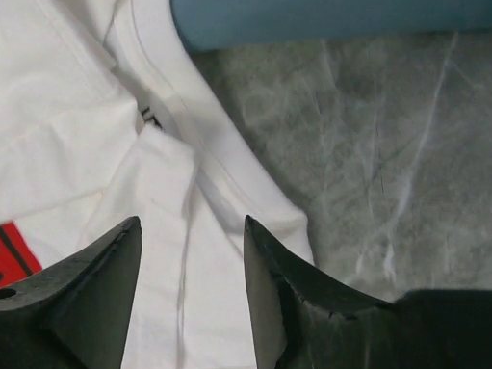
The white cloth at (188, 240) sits 8.9 cm from the gripper's fingertips.
